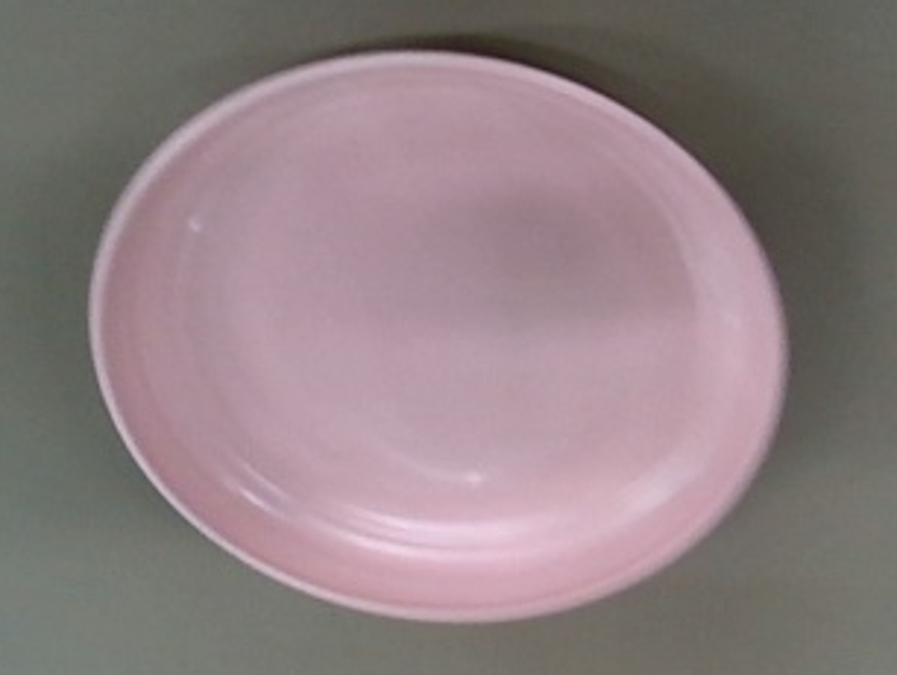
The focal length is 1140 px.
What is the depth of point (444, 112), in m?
0.303
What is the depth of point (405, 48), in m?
0.299
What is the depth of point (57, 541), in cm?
39.7
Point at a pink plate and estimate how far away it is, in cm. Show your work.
Location: (438, 341)
Edge pixels: (92, 336), (781, 336)
Apparent span = 781 - 92 = 689 px
True span ≈ 19.4 cm
Depth = focal length * true span / apparent span = 1140 * 19.4 / 689 = 32.1 cm
